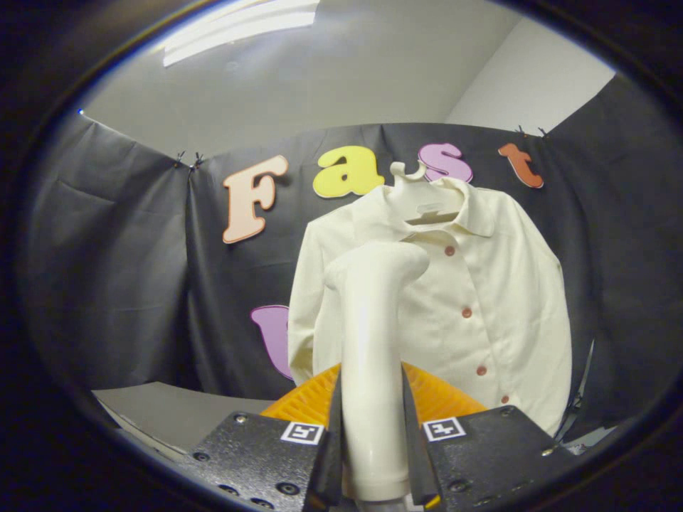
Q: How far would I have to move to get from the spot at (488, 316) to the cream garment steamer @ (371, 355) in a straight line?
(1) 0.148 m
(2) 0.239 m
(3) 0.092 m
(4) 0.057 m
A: 2
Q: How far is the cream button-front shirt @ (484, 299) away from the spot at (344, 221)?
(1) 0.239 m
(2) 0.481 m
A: 1
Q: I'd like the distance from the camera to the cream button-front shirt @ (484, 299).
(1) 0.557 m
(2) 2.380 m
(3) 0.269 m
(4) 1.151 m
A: 3
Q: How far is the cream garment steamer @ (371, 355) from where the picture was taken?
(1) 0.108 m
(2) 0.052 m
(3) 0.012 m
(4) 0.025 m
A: 1
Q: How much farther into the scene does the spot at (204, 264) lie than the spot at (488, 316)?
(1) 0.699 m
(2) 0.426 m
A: 2
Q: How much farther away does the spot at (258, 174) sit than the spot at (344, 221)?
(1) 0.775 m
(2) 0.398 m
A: 2
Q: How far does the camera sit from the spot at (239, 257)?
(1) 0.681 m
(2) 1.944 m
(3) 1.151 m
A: 1
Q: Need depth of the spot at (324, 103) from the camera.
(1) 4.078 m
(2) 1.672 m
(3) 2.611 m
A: 2
